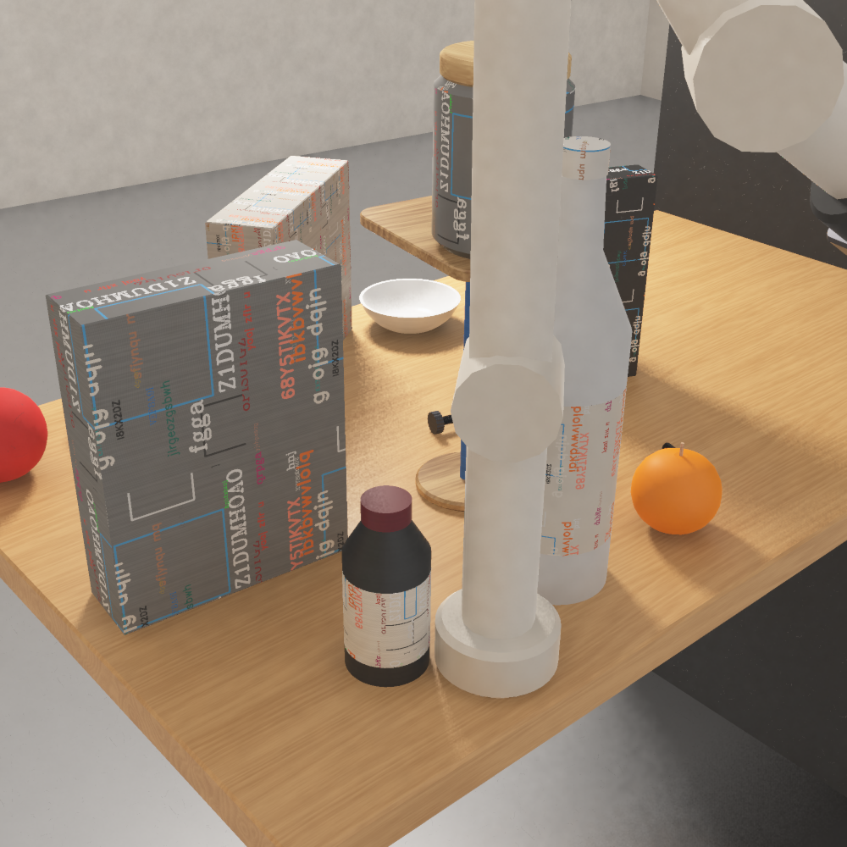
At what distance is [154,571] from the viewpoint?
744mm

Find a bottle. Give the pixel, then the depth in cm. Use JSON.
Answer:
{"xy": [386, 591], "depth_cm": 67.6}

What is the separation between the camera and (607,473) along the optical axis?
747 mm

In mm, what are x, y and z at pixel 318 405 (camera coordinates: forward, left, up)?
(768, 69, 12)

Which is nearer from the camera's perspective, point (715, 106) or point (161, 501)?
point (715, 106)

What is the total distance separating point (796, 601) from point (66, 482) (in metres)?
1.01

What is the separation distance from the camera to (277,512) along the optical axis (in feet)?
2.57

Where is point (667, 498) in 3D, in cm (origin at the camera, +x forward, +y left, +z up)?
(82.5, -17.2, -5.3)

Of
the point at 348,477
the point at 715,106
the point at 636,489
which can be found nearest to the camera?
the point at 715,106

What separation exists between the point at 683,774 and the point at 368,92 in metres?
3.26

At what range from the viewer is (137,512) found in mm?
718

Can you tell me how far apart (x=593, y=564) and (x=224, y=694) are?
9.96 inches

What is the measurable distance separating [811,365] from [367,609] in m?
0.61

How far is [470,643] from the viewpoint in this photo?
0.69 metres

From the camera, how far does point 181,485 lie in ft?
2.39

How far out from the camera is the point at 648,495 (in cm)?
83.3

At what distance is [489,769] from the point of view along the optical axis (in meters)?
0.68

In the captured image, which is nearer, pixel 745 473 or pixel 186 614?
pixel 186 614
